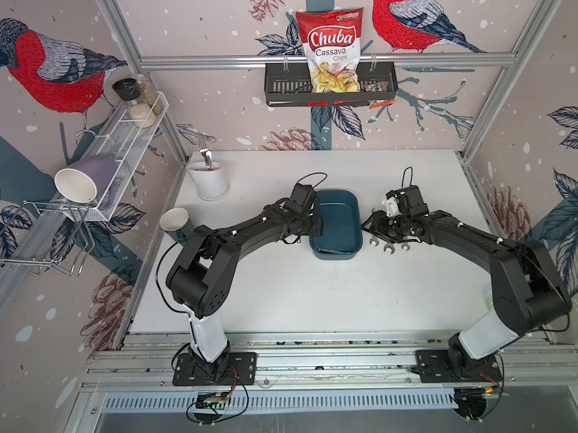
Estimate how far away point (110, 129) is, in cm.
80.5
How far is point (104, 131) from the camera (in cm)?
80.0
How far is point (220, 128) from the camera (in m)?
1.190
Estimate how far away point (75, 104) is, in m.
0.738
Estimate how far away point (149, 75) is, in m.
0.979
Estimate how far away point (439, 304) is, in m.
0.843
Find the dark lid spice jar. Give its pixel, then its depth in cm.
(128, 89), 79.4 cm
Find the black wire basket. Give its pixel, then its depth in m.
(285, 84), 0.960 m
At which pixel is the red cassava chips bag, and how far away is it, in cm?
(332, 39), 81.5 cm
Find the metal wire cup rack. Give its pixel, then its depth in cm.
(42, 234), 59.3 cm
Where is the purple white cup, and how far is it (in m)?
(86, 180), 0.617 m
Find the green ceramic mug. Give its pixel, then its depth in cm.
(175, 221), 95.8 cm
